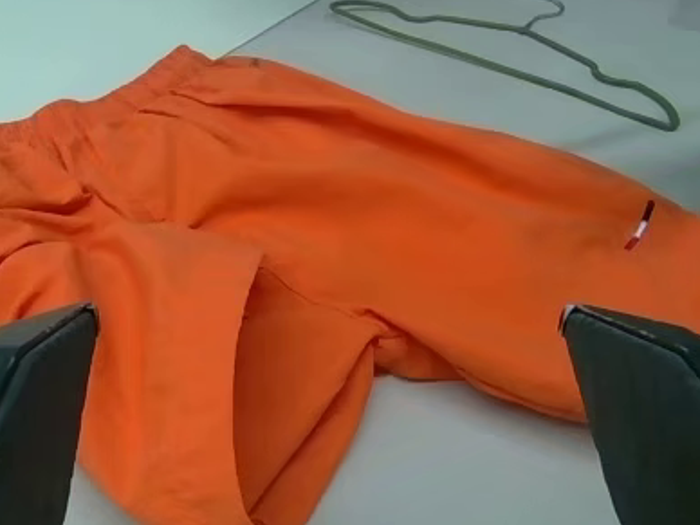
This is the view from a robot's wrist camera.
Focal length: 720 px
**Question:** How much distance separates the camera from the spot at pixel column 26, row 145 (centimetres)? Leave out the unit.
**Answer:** 35.5

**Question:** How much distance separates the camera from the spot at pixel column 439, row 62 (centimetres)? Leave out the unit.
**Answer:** 55.2

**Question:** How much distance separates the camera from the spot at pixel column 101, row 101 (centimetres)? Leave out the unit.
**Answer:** 42.2

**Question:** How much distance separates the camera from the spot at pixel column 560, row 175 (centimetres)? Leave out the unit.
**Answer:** 38.9

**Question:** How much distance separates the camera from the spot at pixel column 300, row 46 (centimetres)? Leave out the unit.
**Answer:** 55.4

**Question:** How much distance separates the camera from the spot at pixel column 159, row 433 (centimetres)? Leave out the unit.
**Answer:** 22.0

